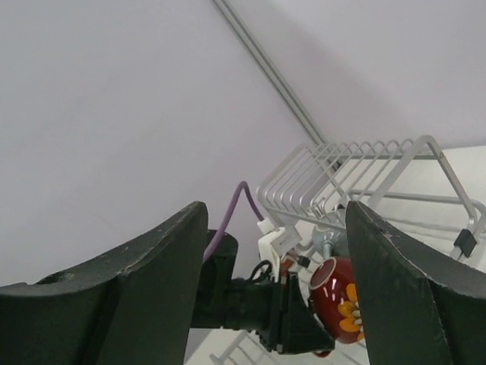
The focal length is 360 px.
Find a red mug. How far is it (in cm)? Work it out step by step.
Pixel: (333, 291)
Edges: (326, 260), (341, 342)
Span in the image = sqrt((341 - 326)**2 + (342 - 260)**2) = 83 px
Physical span ~ 10.5 cm
Depth = focal length * physical span / span in the image = 360 * 10.5 / 83 = 45.5 cm
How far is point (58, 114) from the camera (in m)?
0.753
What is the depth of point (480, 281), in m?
0.073
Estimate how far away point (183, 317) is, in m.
0.113
